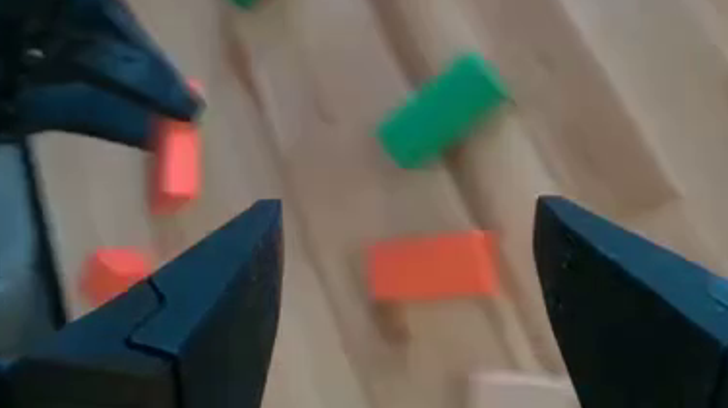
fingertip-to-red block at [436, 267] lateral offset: 1.1 inches to the right.
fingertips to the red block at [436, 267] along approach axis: 6.3 inches.
